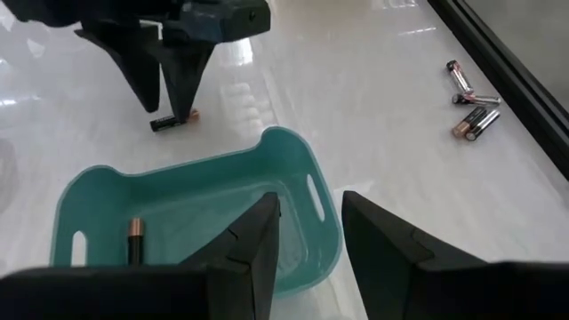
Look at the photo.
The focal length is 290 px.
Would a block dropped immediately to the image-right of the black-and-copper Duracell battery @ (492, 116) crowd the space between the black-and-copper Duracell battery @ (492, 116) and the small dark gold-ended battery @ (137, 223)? No
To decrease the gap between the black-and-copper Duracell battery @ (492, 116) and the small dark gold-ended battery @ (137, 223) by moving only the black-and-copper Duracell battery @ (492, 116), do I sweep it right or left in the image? Left
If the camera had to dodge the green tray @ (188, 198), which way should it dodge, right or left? Right
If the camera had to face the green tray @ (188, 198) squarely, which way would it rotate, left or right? Left
